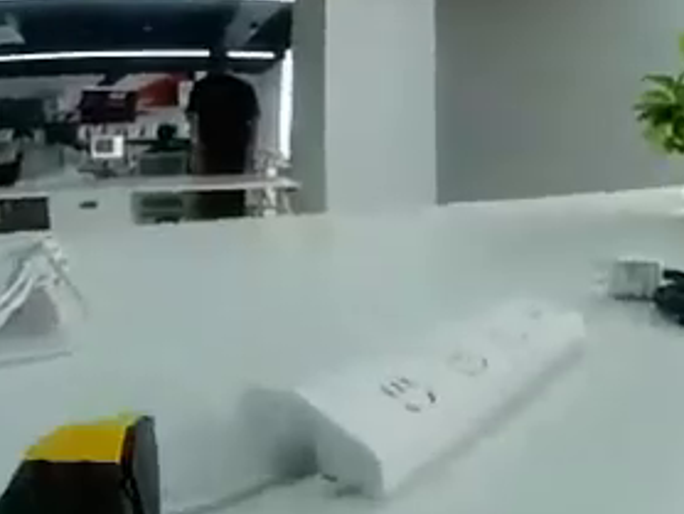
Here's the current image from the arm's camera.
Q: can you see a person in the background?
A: Yes, someone in dark clothes is standing toward the back left.
Q: What's the front-to-back distance from the spot at pixel (335, 490) to the spot at pixel (180, 62), relative to the camera, in millimetres?
A: about 4969 millimetres
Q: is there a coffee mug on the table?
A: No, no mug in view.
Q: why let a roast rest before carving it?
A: Resting lets the juices settle back into the meat, so less runs out when you cut it.
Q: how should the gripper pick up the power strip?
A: Grip it across its narrow width near the middle and lift slowly so the attached cord doesn't snag.
